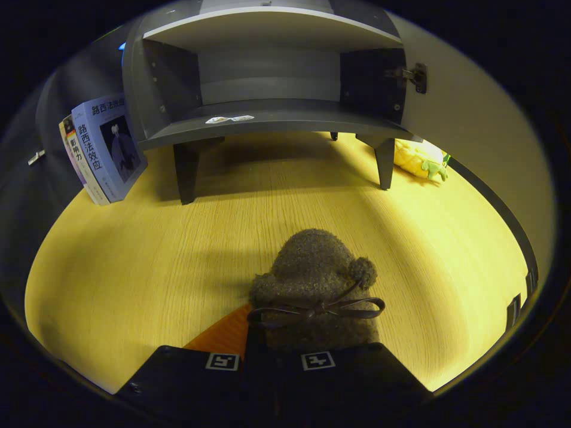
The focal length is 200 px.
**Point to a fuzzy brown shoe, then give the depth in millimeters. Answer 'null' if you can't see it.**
<313, 268>, 132 mm

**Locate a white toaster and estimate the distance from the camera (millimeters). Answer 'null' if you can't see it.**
null

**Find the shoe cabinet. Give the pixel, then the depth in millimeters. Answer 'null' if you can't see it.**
<268, 119>, 192 mm

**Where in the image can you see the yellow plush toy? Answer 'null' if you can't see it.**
<420, 159>

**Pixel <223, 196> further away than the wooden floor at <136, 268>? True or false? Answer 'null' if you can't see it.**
true

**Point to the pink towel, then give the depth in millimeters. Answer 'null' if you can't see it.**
null

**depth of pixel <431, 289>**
165 mm

